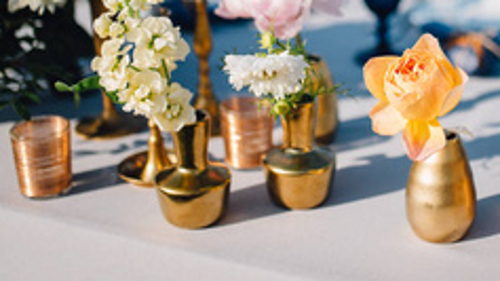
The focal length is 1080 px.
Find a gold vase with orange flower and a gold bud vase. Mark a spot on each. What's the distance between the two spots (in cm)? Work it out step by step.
Gold vase with orange flower: at (425, 136), depth ≈ 93.6 cm
Gold bud vase: at (193, 180), depth ≈ 99.1 cm
Gap across the image ≈ 21.7 cm
Depth gap = 99.1 − 93.6 = 5.5 cm
Total distance = √(gap across the image² + depth gap²) = √(21.7² + 5.5²) = 22.4 cm
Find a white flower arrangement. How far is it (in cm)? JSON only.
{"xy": [140, 49], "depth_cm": 92.9}
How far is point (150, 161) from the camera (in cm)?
108.3
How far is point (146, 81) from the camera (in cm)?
93.5
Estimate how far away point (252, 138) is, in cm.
111.4
